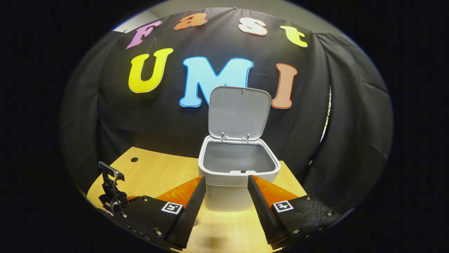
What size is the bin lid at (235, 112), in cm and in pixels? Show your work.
Actual size ≈ 18.8 cm
Edges: (208, 111), (267, 115)
Size in the image = √((267 - 208)² + (115 - 111)²) = 59 px
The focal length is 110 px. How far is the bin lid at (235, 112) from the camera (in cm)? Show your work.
Depth = focal length · actual size / size in the image = 110 · 18.8 / 59 = 35.1 cm
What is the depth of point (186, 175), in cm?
50.3
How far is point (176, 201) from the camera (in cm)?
7.4
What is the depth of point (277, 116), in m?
0.578
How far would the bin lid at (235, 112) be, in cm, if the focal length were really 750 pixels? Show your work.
Depth = focal length · actual size / size in the image = 750 · 18.8 / 59 = 239.0 cm
